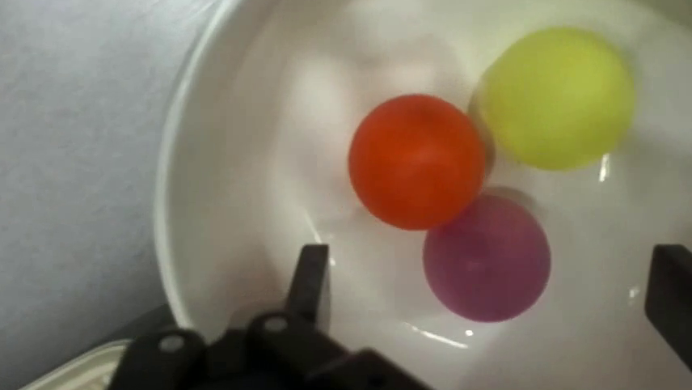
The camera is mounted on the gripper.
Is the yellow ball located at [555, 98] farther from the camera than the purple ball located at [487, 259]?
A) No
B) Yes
A
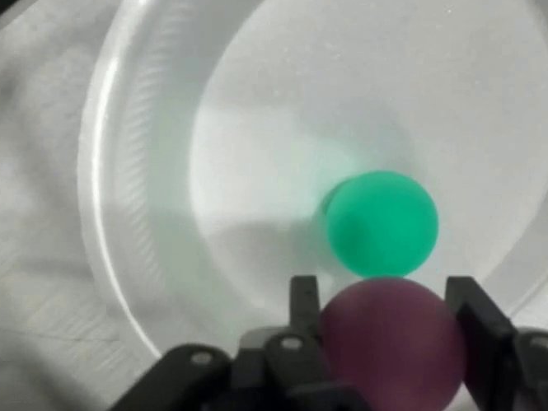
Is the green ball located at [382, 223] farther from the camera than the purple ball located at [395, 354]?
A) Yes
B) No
A
